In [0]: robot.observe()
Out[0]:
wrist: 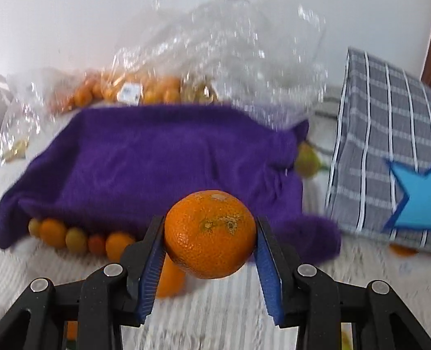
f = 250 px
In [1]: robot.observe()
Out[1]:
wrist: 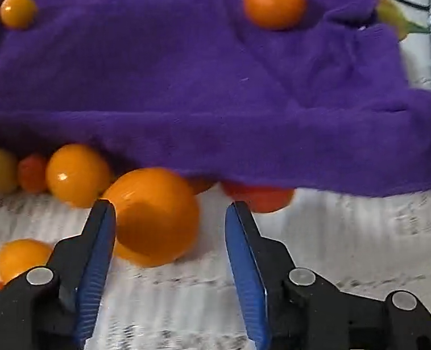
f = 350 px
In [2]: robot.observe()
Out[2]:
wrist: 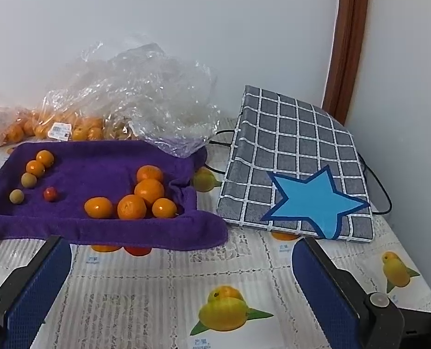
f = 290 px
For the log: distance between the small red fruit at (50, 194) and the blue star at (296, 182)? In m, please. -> 0.387m
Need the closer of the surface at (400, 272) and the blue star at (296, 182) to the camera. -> the surface at (400, 272)
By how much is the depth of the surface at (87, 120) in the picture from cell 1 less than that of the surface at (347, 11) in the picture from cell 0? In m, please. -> 0.208m
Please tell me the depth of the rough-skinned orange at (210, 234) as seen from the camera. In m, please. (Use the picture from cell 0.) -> 0.097m
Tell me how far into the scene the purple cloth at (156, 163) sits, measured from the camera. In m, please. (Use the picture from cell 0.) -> 0.319m
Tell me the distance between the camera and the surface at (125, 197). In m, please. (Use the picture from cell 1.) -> 0.134m
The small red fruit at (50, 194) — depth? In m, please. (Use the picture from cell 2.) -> 0.382m
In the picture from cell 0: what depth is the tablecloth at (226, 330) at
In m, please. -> 0.177m
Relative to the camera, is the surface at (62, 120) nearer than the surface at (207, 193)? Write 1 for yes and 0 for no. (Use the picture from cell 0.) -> 0
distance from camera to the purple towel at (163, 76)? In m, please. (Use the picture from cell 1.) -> 0.208m
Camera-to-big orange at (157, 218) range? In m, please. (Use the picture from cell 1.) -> 0.133m
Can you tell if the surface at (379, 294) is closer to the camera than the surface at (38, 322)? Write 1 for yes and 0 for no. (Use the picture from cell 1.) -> 0
